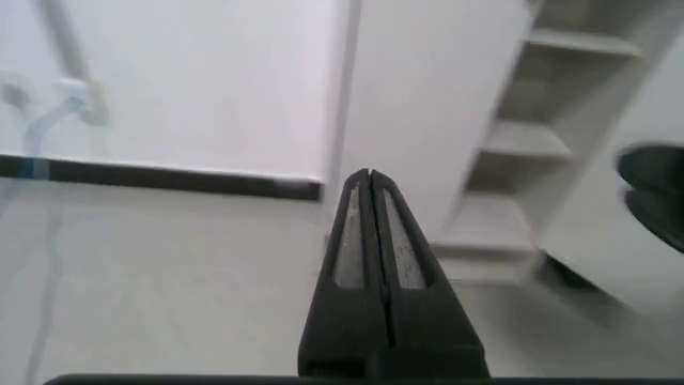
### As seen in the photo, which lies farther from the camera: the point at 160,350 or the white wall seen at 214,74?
white wall seen at 214,74

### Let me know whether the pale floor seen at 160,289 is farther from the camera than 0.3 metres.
Yes.

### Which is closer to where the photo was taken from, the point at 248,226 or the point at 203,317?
point at 203,317

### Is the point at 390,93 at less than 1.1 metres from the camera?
Yes.

